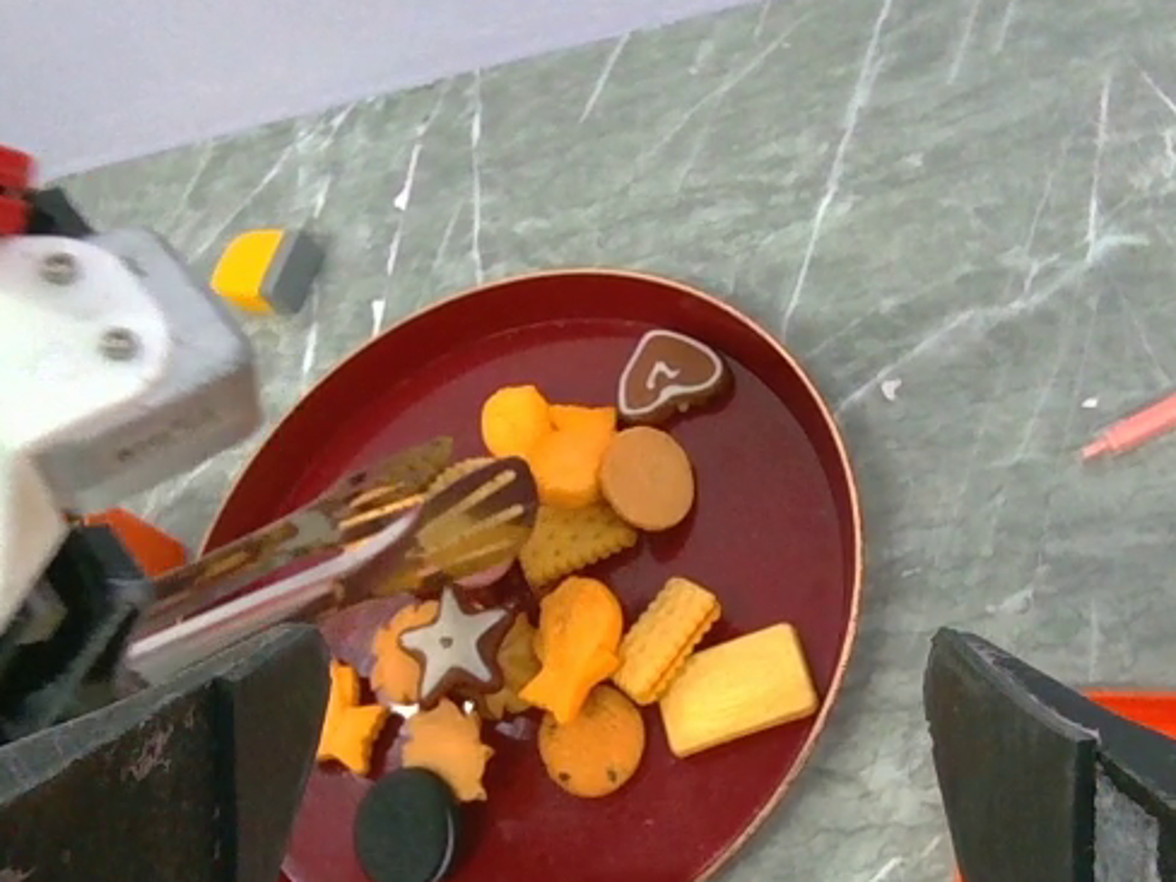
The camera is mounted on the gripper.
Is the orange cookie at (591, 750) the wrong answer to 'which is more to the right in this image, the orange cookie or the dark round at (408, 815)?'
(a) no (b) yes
(a)
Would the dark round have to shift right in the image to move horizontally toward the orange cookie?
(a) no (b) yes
(b)
